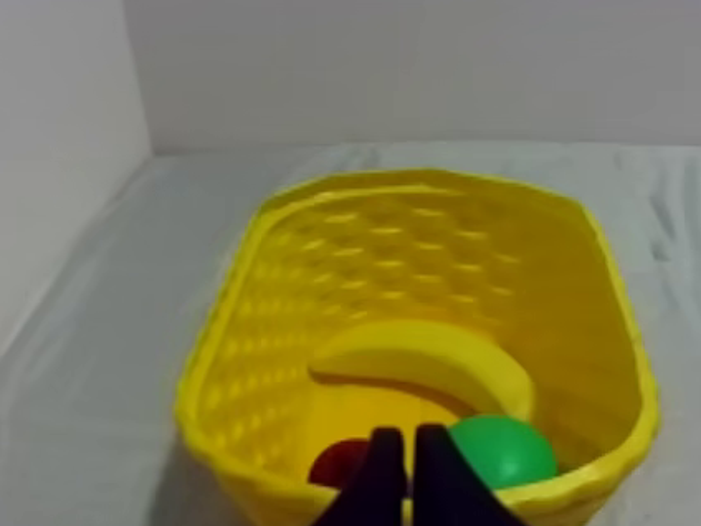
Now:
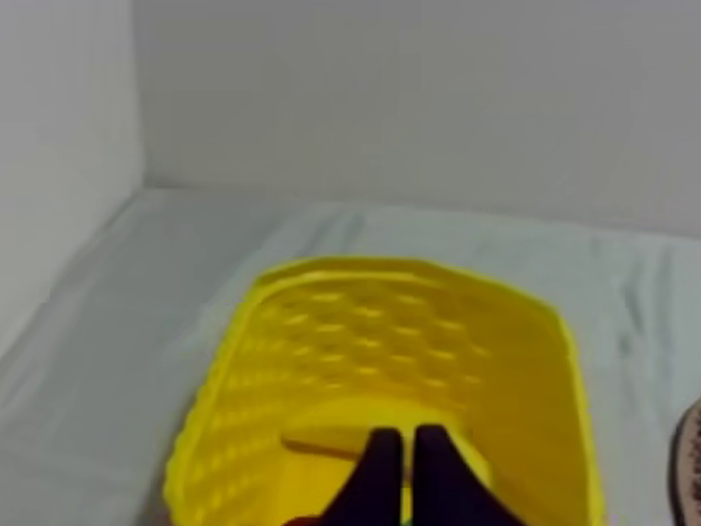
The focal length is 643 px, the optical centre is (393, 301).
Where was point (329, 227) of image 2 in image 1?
[343, 170]
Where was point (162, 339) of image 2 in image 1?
[180, 295]
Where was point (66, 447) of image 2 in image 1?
[88, 411]
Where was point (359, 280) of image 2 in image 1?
[372, 195]
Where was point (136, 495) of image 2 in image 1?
[162, 449]
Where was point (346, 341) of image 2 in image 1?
[366, 264]
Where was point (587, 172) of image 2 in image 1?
[599, 89]
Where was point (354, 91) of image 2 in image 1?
[352, 33]
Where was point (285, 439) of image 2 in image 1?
[312, 370]
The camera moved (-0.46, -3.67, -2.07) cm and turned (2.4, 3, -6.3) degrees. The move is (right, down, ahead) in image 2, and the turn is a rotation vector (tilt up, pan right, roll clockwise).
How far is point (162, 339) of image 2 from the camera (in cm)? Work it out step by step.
Same point in image 1: (180, 295)
Lens distortion: too large to triangulate
Estimated depth ≈ 51.4 cm
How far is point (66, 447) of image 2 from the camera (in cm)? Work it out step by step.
Same point in image 1: (88, 411)
Lens distortion: too large to triangulate
Estimated depth ≈ 40.8 cm
